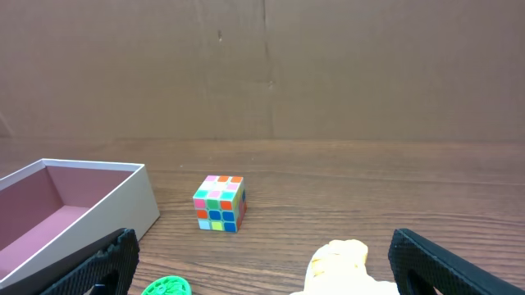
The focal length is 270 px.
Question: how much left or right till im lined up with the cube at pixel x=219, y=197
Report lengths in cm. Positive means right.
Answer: -5.5

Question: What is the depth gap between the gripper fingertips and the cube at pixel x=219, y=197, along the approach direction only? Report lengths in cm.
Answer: 21.8

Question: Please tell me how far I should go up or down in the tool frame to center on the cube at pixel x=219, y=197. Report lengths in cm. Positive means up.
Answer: -13.4

